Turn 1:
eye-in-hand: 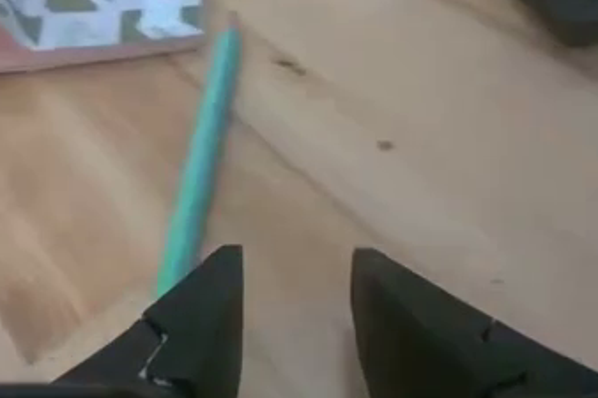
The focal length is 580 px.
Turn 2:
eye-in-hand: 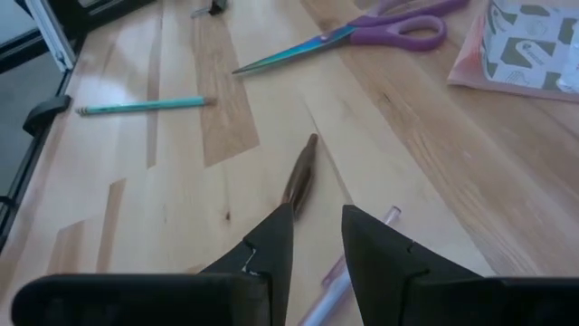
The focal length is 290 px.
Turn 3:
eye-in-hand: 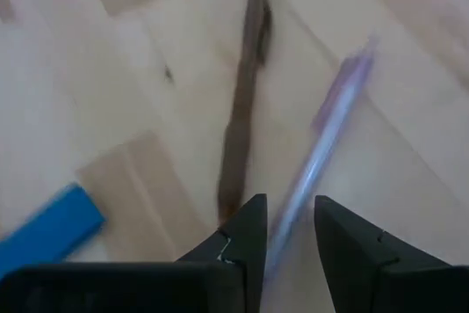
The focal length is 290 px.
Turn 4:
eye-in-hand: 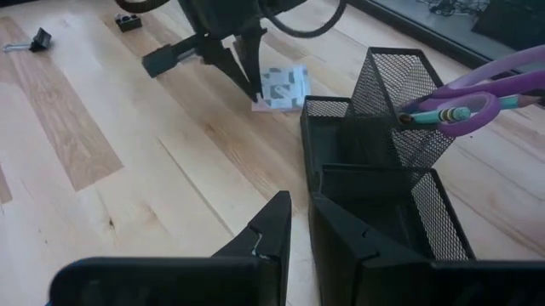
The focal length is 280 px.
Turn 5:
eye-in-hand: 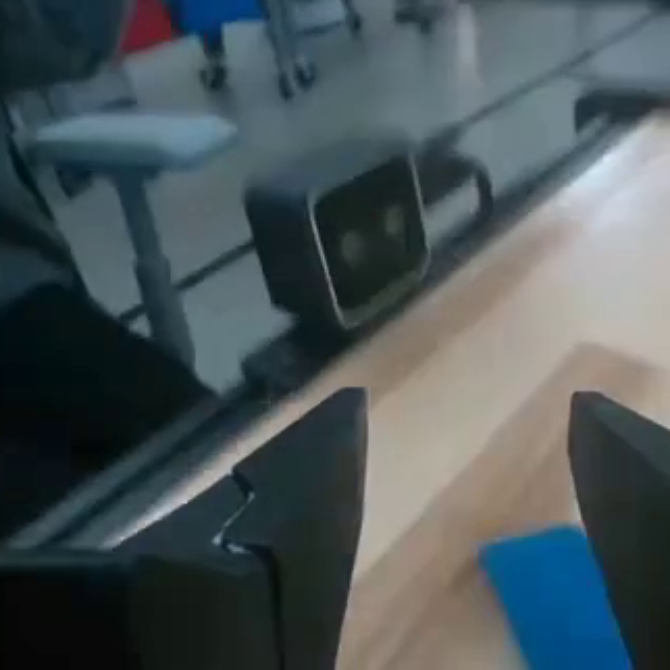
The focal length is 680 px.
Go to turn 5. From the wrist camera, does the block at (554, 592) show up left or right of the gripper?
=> right
